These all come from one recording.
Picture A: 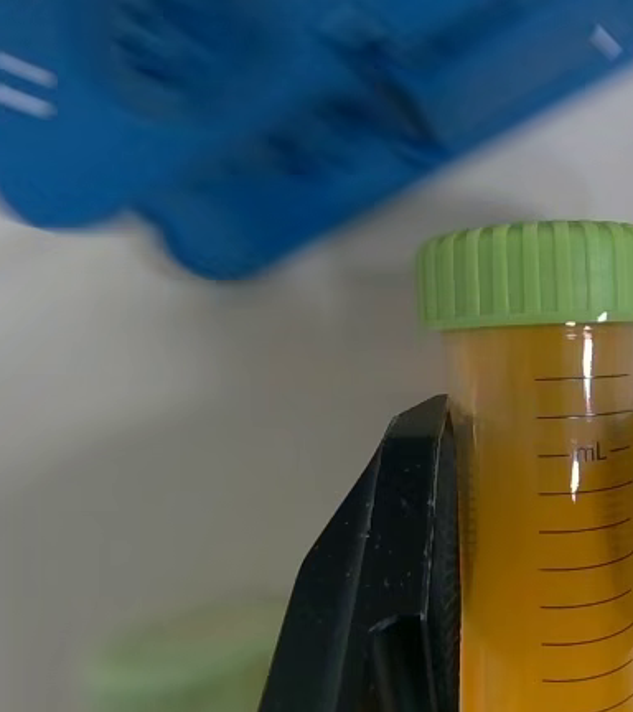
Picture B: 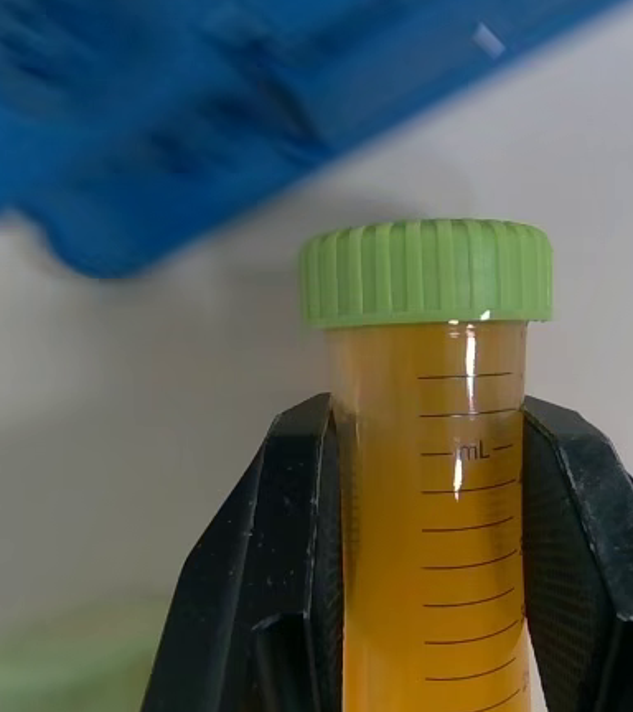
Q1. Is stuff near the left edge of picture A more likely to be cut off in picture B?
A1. yes

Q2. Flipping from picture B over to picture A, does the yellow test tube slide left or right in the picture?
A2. right

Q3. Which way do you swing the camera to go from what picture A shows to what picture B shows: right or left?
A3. right

